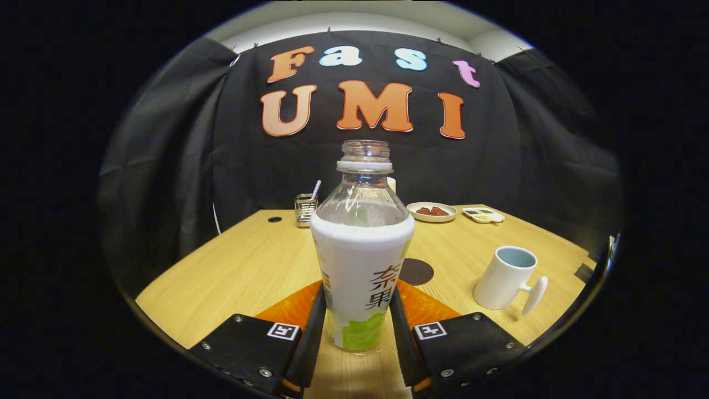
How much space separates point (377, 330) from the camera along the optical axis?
0.121 metres

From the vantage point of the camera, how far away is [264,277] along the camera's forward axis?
0.867ft

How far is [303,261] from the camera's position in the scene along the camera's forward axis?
1.099ft

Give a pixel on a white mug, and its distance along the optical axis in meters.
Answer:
[505, 277], 0.161 meters

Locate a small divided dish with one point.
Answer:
(483, 214)

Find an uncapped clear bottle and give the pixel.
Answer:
(360, 260)

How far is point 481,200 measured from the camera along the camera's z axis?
0.856 meters

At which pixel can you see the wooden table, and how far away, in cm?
(250, 271), 27.7 cm

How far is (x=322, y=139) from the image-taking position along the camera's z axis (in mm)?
725

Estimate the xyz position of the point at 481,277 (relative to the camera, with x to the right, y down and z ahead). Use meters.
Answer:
(0.188, 0.126, 0.212)

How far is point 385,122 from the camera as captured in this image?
2.327 ft

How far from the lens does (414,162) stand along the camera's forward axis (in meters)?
0.767

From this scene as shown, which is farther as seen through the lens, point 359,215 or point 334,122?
point 334,122

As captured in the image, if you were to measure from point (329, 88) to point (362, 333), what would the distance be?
930 millimetres

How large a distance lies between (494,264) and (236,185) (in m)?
0.984

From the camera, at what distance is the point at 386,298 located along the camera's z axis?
106mm

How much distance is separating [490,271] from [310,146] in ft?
2.576

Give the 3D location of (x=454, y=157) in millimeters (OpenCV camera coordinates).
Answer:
(471, -278, 783)

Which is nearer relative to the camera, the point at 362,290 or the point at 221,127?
the point at 362,290

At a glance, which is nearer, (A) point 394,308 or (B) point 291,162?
(A) point 394,308

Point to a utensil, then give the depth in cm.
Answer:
(316, 189), 57.6 cm

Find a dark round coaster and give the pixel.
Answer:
(418, 271)

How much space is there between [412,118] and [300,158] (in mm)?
549
